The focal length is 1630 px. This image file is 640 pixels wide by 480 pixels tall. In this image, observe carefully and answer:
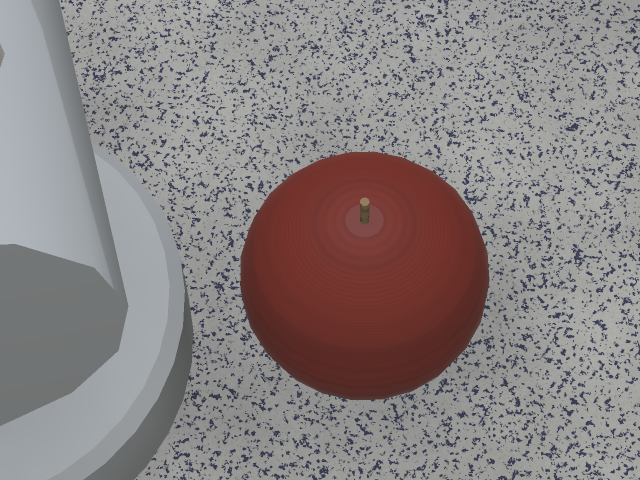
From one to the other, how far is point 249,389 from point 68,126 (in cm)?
13.7

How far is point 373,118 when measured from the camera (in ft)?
1.74

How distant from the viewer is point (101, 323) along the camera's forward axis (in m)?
0.38

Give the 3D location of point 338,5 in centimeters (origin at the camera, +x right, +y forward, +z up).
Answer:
(0.6, 55.1, 7.9)

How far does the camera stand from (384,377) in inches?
17.46

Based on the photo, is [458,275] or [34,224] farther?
[458,275]

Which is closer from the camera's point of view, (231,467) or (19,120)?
(19,120)

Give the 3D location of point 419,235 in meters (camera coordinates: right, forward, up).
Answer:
(0.027, 0.437, 0.001)

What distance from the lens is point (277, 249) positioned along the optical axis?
44.2 cm

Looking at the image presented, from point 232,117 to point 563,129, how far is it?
107 millimetres

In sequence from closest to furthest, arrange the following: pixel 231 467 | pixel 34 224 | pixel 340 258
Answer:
pixel 34 224 → pixel 340 258 → pixel 231 467

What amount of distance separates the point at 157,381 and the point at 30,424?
0.120 ft

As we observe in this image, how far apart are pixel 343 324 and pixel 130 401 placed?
64 mm

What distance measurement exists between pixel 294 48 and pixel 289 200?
0.358 ft

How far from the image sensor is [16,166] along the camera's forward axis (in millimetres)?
349

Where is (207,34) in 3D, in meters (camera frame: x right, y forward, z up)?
(-0.038, 0.546, 0.069)

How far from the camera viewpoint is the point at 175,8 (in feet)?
1.81

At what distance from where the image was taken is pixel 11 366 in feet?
1.26

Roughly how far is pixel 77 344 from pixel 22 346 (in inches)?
0.53

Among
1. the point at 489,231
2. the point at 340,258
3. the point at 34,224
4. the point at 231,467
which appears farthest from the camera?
the point at 489,231

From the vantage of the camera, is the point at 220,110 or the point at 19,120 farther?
the point at 220,110

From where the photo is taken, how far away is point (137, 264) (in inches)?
18.37

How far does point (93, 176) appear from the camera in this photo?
38.3 centimetres
